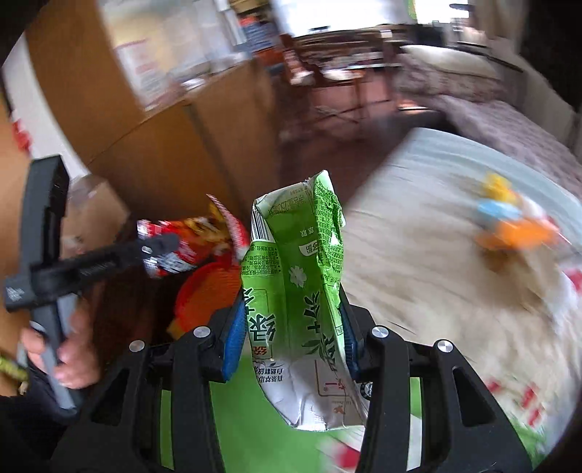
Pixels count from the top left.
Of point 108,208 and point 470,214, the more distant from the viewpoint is point 108,208.
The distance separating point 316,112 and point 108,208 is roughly 170.9 cm.
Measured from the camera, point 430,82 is 91.7 cm away.
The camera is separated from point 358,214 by 30.0 cm.
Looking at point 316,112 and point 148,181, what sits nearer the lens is point 148,181.
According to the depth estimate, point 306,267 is 10.4 cm from the camera.
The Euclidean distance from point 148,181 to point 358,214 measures 66.9 cm.
